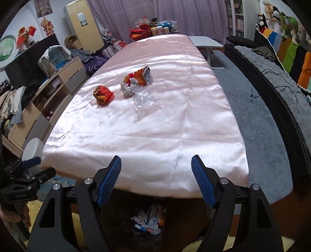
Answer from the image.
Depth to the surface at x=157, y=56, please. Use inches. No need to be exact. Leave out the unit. 18
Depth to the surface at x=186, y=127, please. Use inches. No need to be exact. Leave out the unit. 8
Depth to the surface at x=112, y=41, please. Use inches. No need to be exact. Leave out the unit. 71
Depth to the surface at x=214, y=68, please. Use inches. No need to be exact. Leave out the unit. 41
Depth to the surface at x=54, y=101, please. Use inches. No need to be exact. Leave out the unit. 49
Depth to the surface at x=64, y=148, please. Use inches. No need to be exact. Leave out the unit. 9
